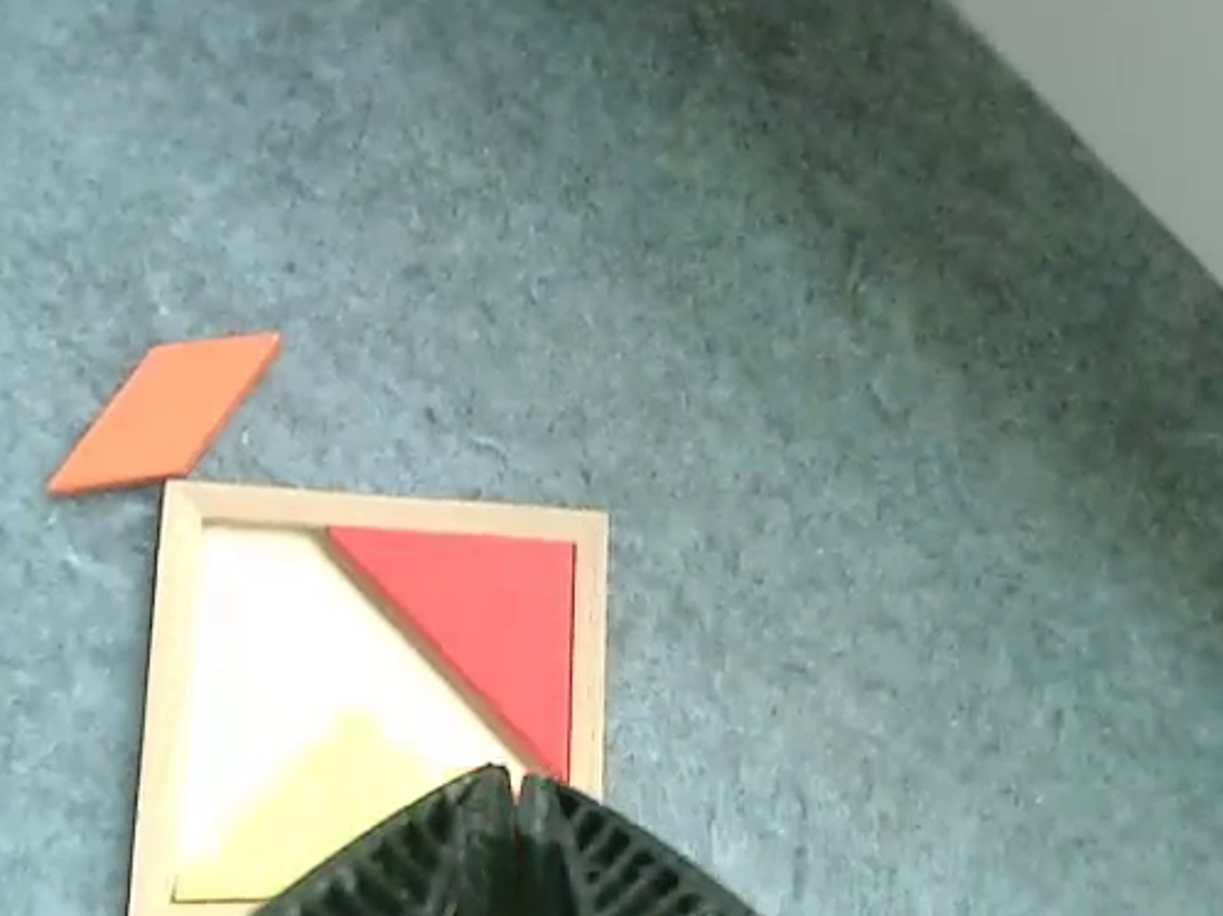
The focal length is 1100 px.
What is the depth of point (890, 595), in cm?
34.2
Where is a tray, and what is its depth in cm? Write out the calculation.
Pixel: (151, 713)
Opposite edges: (146, 710), (604, 742)
Size in pixels = √((604 − 146)² + (742 − 710)²) = 459 px
Physical size ≈ 12.2 cm
Depth = focal length × physical size / size in pixels = 1100 × 12.2 / 459 = 29.2 cm
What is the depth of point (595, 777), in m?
0.310
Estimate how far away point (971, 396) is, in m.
0.359
